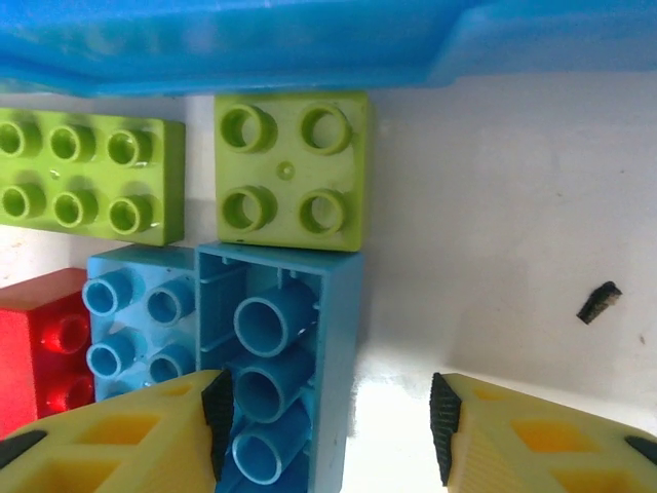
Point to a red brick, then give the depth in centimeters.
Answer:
(36, 350), 9.1 centimeters

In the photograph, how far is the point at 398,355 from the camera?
0.104 meters

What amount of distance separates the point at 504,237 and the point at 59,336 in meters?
0.106

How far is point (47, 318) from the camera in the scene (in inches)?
3.65

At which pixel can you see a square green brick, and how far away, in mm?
(288, 169), 81 mm

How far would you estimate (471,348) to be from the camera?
0.100 meters

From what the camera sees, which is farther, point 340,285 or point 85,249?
point 85,249

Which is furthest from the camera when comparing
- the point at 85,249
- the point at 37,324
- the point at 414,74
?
the point at 85,249

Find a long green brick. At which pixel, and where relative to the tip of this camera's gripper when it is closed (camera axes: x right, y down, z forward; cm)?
(87,180), offset (-6.2, -5.1, 0.8)

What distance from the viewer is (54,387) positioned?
9.5 cm

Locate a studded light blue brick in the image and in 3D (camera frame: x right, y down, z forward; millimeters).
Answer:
(139,324), at (-45, 18, 96)

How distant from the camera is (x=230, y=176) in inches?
3.35

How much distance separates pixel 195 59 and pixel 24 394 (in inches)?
3.38

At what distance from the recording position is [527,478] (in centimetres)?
5.3

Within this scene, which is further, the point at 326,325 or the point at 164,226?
the point at 164,226

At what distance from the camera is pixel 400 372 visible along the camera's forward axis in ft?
0.343

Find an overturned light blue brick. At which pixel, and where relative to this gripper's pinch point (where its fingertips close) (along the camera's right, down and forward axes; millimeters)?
[282, 359], offset (-11, -9, -7)

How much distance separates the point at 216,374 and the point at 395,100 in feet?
0.238

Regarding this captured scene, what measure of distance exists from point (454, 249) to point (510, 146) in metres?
0.026

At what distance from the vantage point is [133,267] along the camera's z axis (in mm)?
94

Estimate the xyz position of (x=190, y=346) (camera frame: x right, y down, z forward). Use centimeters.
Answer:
(-3.2, 2.3, 9.4)

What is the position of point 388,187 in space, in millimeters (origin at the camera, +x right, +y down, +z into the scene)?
(15, -14, 96)
